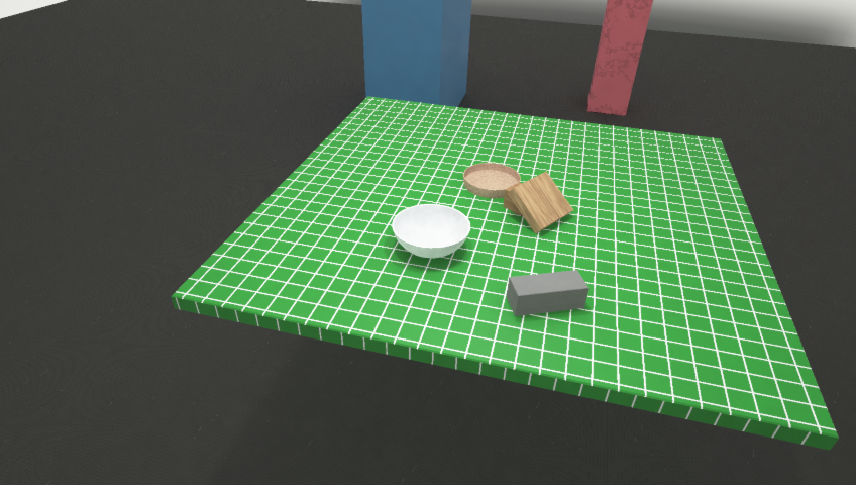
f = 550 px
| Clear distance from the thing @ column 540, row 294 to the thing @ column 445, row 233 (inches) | 4.5 inches |
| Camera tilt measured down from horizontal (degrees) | 36 degrees |
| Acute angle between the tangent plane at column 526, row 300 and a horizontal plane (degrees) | 89 degrees |
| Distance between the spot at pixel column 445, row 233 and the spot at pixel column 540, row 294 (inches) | 10.0 inches |
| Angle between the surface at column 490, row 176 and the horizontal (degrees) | 0 degrees |
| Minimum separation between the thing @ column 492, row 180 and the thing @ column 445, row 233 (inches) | 5.6 inches |
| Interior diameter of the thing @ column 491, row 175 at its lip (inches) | 4.8 inches |
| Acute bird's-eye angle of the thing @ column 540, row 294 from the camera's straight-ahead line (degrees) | 78 degrees |
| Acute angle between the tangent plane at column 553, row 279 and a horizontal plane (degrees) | 0 degrees |
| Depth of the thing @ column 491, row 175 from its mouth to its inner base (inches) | 0.6 inches |
